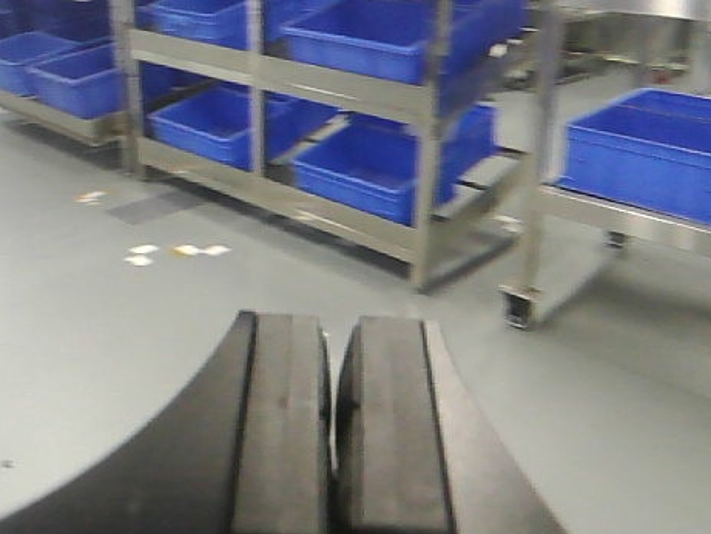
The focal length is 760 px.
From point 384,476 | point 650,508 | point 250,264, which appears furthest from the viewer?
point 250,264

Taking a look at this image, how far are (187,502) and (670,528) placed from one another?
5.118 feet

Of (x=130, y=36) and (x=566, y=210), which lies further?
(x=130, y=36)

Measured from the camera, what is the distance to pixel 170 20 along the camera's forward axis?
2326mm

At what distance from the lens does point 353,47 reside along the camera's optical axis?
1.94 meters

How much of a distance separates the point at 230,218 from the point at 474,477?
2.44 metres

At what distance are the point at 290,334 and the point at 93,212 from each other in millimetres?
2578

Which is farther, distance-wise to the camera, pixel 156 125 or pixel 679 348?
pixel 156 125

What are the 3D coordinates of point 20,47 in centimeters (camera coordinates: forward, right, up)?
(302.7, -137.6, 90.2)

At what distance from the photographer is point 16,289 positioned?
2.06 metres

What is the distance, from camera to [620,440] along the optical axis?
164.1 cm

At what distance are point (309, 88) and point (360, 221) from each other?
0.40 metres

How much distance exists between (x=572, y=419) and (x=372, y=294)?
25.23 inches

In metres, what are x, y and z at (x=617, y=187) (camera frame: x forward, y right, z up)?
(1.798, 0.604, 0.186)

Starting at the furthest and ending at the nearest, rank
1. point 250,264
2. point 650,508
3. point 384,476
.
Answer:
point 250,264
point 650,508
point 384,476

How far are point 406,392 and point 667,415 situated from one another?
175.9 cm

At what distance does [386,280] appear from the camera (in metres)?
2.16

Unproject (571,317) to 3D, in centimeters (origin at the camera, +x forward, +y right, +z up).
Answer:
(204.5, 55.9, -12.7)

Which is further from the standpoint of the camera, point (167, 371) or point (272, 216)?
point (272, 216)

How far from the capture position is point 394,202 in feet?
6.71

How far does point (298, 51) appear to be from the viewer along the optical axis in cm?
206.8

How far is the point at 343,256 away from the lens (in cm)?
226.2

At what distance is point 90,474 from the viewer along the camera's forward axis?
0.256 ft
